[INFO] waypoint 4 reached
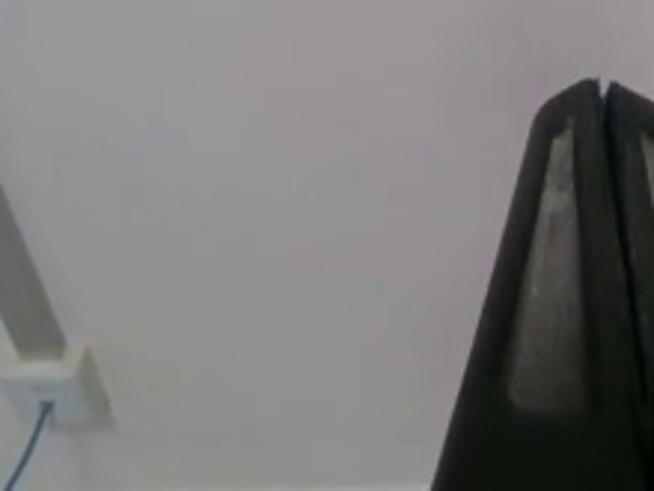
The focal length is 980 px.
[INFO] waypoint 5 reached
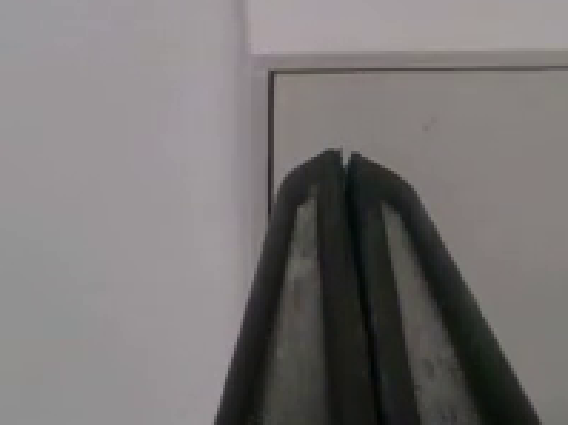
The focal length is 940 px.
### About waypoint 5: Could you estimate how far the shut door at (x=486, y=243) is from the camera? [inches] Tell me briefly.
19.8 in.

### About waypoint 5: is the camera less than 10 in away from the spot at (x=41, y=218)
no

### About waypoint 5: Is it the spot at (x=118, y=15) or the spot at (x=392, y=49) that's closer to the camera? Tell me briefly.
The spot at (x=392, y=49) is nearer.

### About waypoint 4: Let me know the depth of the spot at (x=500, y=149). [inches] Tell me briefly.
Roughly 26.7 in from the viewpoint.

